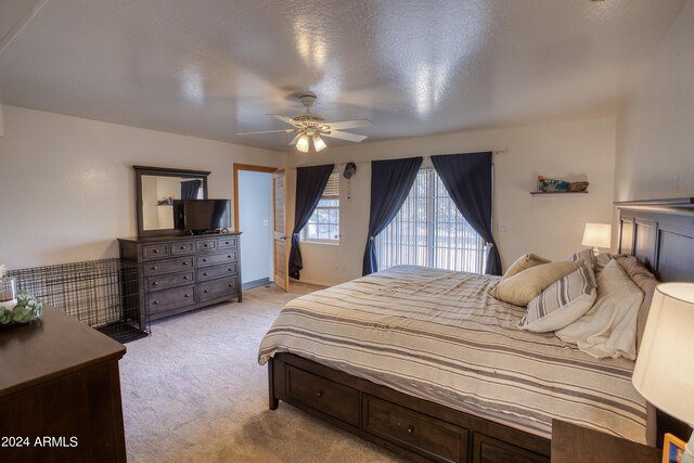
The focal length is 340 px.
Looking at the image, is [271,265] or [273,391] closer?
[273,391]

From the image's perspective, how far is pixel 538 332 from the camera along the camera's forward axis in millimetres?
1809

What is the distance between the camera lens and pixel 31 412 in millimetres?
1207

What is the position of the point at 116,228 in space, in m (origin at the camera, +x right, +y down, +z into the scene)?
(-2.89, -0.04, 4.26)

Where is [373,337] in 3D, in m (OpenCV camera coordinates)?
(0.16, 0.64, 2.04)

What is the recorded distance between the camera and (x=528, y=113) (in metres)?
3.71

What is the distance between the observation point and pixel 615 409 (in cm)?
141

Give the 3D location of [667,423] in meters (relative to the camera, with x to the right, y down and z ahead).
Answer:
(1.29, 0.77, 1.37)

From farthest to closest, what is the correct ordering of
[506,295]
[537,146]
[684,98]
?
[537,146]
[506,295]
[684,98]

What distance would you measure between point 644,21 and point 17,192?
17.5 ft

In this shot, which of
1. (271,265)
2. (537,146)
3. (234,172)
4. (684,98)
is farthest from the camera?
(271,265)

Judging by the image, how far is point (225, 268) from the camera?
16.4 ft

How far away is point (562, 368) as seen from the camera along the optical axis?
1.55m

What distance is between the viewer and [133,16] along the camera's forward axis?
182cm

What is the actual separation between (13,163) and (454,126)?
491 centimetres

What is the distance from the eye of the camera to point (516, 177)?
4.43 meters

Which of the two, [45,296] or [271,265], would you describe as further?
[271,265]

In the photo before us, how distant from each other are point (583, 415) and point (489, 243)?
10.9 feet

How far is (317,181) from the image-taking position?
600 cm

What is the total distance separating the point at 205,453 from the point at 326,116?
3246 millimetres

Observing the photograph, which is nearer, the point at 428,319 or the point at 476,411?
the point at 476,411

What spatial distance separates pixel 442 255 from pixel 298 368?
3.27m

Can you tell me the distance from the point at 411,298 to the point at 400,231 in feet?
9.50
